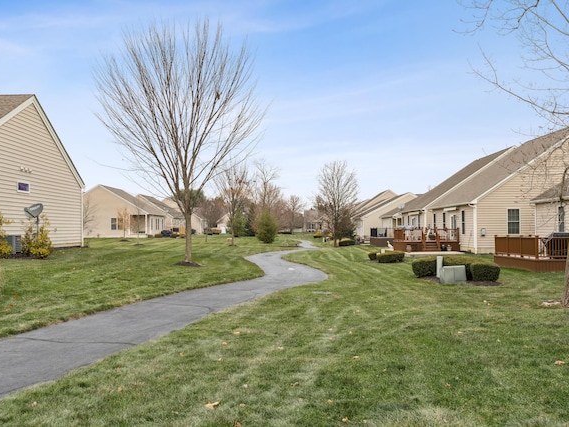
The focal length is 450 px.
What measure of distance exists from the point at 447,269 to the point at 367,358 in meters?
10.5

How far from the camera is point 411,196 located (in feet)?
176

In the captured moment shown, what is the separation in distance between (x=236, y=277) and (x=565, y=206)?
17.3m

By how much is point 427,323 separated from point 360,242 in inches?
1646

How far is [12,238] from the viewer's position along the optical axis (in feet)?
55.6

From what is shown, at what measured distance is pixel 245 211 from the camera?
240 ft

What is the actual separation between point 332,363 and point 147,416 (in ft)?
7.62

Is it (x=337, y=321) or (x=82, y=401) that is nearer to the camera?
(x=82, y=401)

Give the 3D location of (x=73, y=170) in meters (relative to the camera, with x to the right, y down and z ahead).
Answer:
(-10.88, -2.21, 22.95)

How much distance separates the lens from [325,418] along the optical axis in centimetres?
376

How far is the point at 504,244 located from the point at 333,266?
8210 mm

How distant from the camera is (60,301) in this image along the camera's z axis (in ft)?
30.6

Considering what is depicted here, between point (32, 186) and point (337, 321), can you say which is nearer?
point (337, 321)

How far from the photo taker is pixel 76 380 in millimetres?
4709

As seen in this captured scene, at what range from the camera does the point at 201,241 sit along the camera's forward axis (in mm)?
45497

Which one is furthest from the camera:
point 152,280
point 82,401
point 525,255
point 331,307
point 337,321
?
point 525,255

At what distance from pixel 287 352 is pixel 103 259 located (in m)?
14.0

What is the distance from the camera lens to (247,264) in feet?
64.2

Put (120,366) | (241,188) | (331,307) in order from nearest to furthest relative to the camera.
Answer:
(120,366) → (331,307) → (241,188)

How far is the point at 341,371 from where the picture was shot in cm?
500

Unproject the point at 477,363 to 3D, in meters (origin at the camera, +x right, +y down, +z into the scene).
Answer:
(2.22, 1.72, 5.15)

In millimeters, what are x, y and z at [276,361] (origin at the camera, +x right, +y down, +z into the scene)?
(-98, 1818, 5484)

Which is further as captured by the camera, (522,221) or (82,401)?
(522,221)
